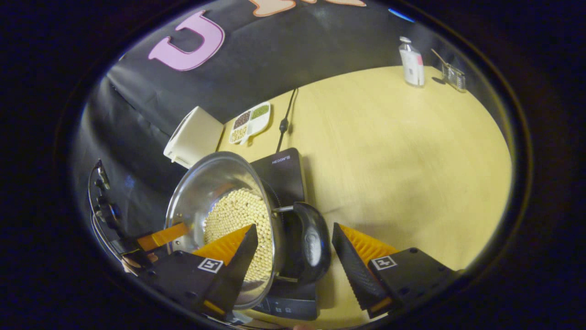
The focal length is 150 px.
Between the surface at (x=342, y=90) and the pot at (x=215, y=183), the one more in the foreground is the pot at (x=215, y=183).
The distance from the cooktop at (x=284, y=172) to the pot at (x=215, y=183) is 0.14 m.
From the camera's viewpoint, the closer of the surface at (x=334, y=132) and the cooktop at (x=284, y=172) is the cooktop at (x=284, y=172).
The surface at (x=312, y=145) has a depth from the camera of 0.30 m.
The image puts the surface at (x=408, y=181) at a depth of 0.18 m.
